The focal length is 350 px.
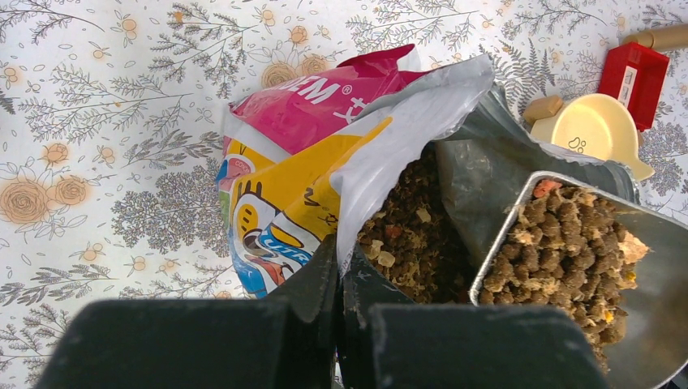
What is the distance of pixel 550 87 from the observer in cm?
45.5

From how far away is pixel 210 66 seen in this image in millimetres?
367

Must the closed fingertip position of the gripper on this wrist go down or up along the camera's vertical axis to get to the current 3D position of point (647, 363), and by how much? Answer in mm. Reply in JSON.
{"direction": "down", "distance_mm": 60}

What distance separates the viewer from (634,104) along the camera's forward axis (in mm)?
472

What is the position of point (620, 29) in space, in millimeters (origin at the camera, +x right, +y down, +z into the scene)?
(376, -231, 473)

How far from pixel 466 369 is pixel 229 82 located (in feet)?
1.290

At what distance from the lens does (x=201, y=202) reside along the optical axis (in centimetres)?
37.3

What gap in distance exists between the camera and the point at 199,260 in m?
0.375

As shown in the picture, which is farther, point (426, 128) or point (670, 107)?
point (670, 107)

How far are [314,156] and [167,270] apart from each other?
1.004 ft

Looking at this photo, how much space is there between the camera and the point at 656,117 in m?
0.494

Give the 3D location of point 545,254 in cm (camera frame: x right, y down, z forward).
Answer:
(7.5, 2.1, 13.0)

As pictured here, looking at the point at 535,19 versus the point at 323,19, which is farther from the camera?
the point at 535,19

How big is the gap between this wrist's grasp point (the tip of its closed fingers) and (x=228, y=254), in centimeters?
26.7

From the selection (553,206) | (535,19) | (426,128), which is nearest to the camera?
(426,128)

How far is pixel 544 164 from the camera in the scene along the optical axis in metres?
0.141

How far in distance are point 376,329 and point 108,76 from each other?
419mm

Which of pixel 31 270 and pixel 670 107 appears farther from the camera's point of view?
pixel 670 107

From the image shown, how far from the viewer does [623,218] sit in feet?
0.490

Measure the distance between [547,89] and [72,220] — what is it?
0.574 metres

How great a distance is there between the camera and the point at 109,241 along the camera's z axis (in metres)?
0.355

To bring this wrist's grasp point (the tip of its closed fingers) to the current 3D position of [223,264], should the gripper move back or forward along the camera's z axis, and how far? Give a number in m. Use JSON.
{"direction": "forward", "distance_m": 0.231}

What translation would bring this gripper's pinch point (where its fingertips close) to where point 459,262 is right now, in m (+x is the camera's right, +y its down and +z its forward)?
(0.058, 0.013, 0.022)

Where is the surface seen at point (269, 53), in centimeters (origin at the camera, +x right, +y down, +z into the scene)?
(-8.3, -15.8, 37.9)

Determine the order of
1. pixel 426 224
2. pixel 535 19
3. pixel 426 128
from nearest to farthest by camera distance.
pixel 426 128, pixel 426 224, pixel 535 19

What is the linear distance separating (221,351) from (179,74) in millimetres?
394
